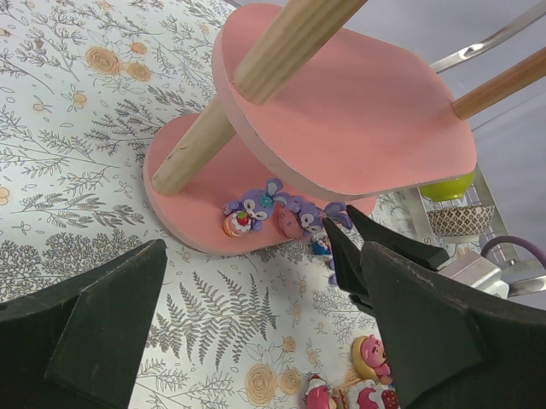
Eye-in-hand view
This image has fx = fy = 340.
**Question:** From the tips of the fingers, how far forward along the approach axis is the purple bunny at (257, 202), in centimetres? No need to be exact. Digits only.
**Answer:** 14

